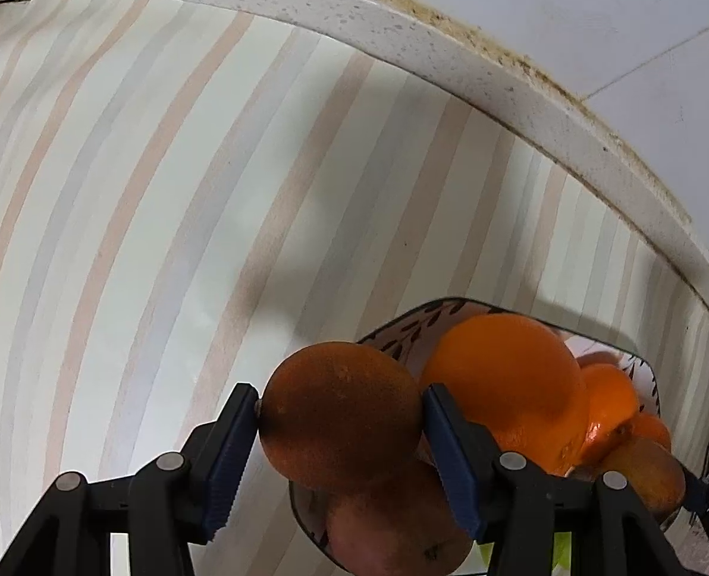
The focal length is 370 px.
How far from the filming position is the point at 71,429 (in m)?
0.145

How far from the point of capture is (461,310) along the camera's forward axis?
163 mm

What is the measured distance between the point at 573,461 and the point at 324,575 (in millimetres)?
158

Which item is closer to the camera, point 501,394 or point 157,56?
point 501,394

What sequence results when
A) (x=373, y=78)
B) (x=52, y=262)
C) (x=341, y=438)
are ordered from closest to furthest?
(x=341, y=438) < (x=52, y=262) < (x=373, y=78)

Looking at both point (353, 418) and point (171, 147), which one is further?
point (171, 147)

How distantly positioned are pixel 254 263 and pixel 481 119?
0.158 meters

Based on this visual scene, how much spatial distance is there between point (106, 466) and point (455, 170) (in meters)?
0.257

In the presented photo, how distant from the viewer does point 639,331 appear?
224 mm

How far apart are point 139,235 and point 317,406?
0.129 meters

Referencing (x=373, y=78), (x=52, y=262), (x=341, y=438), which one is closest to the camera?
(x=341, y=438)

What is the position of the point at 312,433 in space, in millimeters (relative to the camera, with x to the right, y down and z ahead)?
(-11, 41, 96)

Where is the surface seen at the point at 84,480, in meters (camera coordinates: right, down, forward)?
(-0.061, 0.044, 0.057)

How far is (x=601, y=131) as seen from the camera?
0.168 metres

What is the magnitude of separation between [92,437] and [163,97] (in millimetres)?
191

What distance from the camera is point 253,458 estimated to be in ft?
0.547

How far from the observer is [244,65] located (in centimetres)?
17.0

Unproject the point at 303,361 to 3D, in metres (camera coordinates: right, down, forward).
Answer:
(-0.015, 0.022, 0.105)

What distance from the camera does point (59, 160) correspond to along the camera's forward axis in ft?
0.482

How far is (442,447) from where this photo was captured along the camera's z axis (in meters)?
0.090

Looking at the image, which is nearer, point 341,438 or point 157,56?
point 341,438

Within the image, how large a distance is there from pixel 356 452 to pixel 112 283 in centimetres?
14.5

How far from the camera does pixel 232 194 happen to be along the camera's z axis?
0.552 ft
